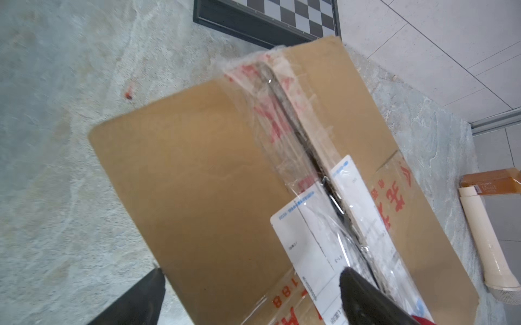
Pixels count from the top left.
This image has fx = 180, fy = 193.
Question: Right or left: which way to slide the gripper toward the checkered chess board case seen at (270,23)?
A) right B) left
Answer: A)

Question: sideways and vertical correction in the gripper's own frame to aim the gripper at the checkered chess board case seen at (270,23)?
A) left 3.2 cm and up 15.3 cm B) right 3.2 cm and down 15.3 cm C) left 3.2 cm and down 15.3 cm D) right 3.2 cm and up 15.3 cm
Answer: D)

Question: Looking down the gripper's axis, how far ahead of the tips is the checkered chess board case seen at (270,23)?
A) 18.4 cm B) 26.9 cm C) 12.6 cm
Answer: B)

